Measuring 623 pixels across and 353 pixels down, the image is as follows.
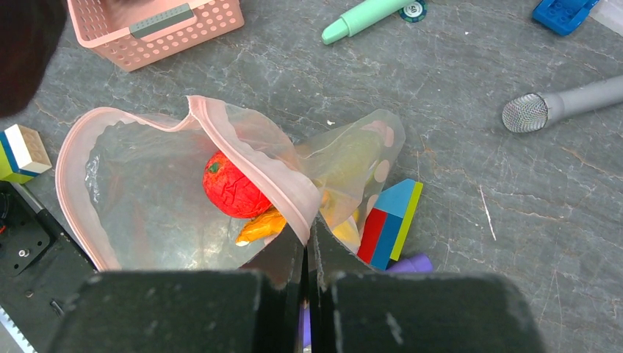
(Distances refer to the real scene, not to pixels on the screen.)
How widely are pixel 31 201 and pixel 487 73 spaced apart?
0.654 metres

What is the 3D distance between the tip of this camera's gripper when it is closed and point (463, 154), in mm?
333

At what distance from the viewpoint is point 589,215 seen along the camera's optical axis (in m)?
0.386

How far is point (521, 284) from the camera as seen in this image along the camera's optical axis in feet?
1.234

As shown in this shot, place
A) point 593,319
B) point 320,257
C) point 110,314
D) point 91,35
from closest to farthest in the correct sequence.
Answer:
1. point 110,314
2. point 320,257
3. point 593,319
4. point 91,35

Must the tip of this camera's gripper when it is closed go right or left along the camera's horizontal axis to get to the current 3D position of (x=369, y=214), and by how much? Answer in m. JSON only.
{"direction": "right", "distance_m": 0.071}

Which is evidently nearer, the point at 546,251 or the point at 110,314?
the point at 110,314

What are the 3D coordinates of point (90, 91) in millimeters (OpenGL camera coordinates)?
(-327, 128, -469)

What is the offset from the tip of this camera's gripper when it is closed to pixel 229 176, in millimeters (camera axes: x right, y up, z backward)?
(-66, 17, -118)

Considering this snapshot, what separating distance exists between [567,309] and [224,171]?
41.7cm

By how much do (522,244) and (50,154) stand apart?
2.127 feet

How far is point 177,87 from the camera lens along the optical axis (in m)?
0.460

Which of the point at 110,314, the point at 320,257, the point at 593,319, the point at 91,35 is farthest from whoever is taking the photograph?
the point at 91,35

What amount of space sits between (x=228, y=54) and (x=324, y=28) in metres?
0.146

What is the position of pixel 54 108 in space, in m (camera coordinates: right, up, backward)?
(-0.380, 0.103, -0.468)

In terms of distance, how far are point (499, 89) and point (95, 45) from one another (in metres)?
0.521

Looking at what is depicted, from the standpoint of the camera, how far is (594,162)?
397 millimetres

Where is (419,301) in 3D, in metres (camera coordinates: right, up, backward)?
(0.011, -0.013, -0.032)

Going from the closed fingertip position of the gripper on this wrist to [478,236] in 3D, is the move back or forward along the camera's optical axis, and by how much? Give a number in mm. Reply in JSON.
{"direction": "forward", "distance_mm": 241}

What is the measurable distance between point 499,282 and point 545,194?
17.82 inches

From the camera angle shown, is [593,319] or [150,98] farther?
[150,98]

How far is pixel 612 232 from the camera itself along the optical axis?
0.380 m

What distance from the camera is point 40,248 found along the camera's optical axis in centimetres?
41.6

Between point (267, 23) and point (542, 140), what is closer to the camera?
point (542, 140)

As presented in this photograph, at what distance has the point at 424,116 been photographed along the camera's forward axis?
0.425 m

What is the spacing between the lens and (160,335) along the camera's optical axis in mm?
30

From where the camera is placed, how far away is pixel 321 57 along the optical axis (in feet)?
1.484
